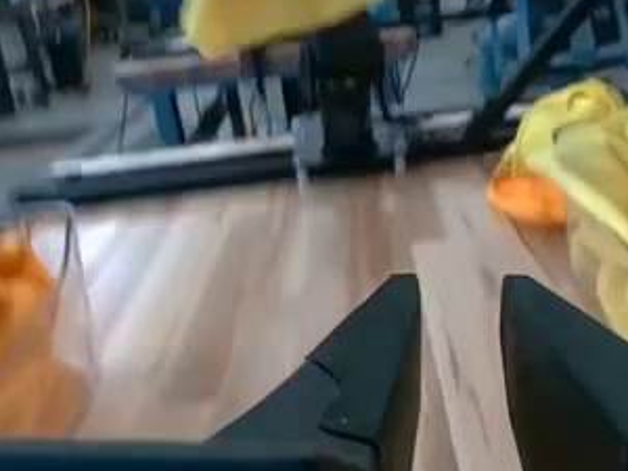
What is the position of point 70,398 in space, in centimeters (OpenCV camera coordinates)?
(-13.9, 9.4, 42.1)

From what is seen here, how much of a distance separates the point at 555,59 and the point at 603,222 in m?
0.458

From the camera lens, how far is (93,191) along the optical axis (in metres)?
0.799

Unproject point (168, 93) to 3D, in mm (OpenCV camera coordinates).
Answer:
(-348, -348, 1691)

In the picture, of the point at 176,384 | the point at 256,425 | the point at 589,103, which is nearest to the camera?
the point at 256,425

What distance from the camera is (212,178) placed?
30.67 inches

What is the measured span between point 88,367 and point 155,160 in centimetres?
44.7

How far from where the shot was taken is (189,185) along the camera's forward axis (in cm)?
78.6

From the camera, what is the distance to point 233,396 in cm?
42.1

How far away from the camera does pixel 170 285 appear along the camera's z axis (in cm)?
57.0

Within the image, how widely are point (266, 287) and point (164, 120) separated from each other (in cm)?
129.6

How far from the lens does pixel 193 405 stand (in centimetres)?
41.9

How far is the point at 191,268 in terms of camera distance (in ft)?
1.945

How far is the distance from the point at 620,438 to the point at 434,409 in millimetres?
328

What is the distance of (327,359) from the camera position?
7.5cm

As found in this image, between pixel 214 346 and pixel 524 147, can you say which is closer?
pixel 214 346

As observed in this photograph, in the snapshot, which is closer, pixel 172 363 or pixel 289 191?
pixel 172 363

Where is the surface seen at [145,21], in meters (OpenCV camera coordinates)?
(-1.057, -1.359, 4.394)

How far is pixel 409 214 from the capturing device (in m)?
0.626

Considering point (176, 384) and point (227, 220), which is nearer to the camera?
point (176, 384)

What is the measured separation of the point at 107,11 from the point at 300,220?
4.150 m

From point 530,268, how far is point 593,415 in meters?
0.449

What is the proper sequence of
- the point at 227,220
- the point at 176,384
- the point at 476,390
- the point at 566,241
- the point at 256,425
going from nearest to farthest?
the point at 256,425 < the point at 476,390 < the point at 176,384 < the point at 566,241 < the point at 227,220
